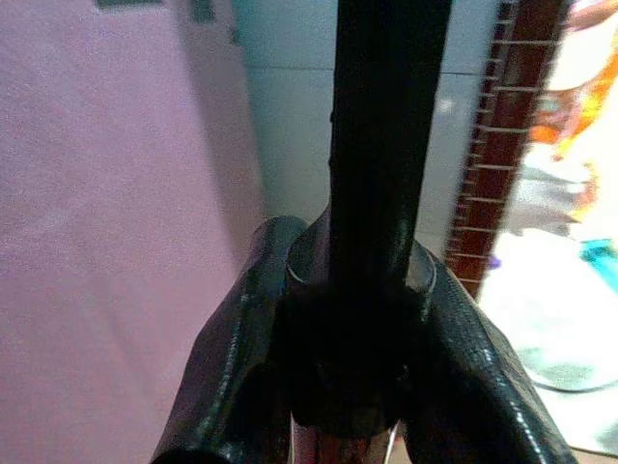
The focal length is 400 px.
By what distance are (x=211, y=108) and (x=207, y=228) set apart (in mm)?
115

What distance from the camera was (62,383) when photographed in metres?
0.222

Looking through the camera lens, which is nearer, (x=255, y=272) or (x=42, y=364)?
(x=255, y=272)

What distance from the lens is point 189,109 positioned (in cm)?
33.9

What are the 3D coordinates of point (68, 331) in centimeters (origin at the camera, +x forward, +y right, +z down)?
(22.4, -13.8, 5.8)

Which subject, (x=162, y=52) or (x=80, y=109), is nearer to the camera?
(x=80, y=109)

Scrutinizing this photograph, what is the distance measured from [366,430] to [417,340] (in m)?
0.021

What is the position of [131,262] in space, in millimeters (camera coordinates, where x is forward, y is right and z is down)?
(275, -125, 23)

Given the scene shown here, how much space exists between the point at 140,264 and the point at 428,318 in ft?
0.863

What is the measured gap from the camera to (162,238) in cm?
31.1

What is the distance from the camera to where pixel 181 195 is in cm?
33.5

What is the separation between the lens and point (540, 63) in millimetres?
421

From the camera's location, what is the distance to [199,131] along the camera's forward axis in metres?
0.358

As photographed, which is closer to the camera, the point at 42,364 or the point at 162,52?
the point at 42,364

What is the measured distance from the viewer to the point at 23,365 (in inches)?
7.83

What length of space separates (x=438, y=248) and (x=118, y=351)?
46.5 centimetres

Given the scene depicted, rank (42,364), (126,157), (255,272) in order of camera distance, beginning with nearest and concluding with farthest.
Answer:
(255,272)
(42,364)
(126,157)

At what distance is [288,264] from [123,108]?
0.243 meters

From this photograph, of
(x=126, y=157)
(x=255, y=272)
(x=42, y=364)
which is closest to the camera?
(x=255, y=272)

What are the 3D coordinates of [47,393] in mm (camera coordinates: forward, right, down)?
(214, -143, 89)

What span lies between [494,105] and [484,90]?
22 mm

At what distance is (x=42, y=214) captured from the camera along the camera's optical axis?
0.204m

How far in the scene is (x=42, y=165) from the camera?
20.2cm
